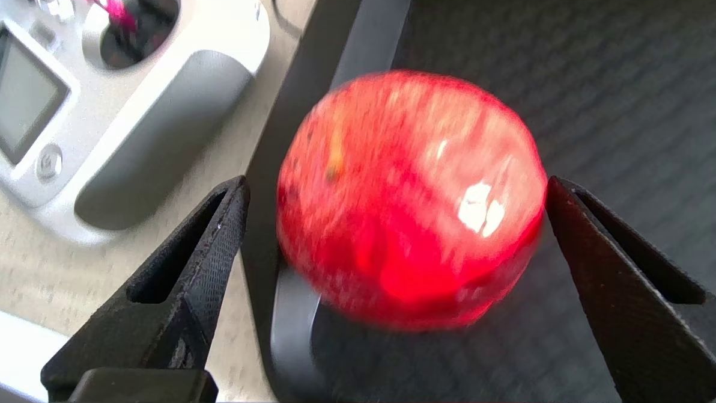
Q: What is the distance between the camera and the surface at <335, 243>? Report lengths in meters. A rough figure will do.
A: 0.10m.
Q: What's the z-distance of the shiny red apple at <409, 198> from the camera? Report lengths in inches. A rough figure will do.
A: 4in.
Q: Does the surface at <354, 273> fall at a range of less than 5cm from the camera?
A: No.
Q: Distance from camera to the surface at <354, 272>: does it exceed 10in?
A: No.
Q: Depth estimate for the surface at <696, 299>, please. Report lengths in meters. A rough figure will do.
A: 0.07m.
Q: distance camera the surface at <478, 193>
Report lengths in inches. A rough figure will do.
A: 4in.
